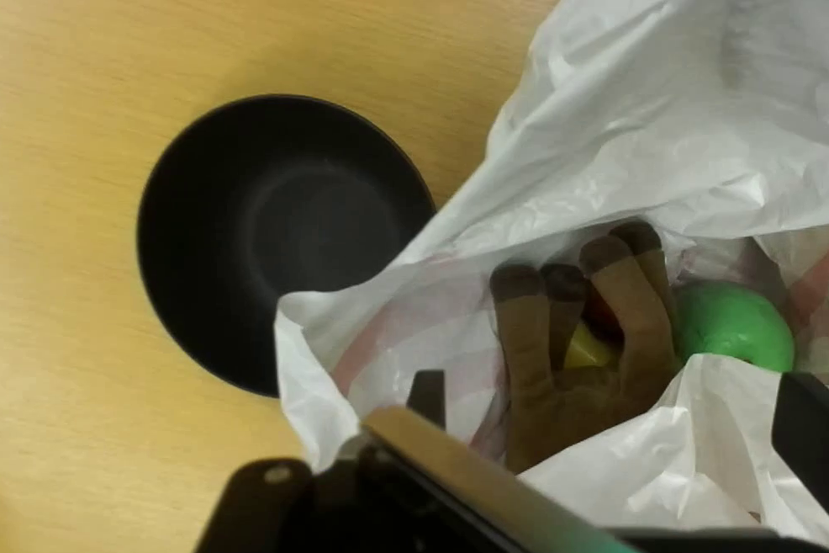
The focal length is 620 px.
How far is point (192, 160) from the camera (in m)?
0.353
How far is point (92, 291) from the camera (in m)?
0.418
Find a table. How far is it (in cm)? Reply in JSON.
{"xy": [40, 125], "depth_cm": 39.8}
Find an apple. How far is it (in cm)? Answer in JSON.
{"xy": [733, 324], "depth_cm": 34.4}
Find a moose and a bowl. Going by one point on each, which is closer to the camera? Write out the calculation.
Moose: at (582, 399), depth ≈ 34.0 cm
Bowl: at (195, 220), depth ≈ 37.6 cm
Compare the depths: 34.0 < 37.6
Closer: moose
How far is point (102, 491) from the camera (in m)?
0.443
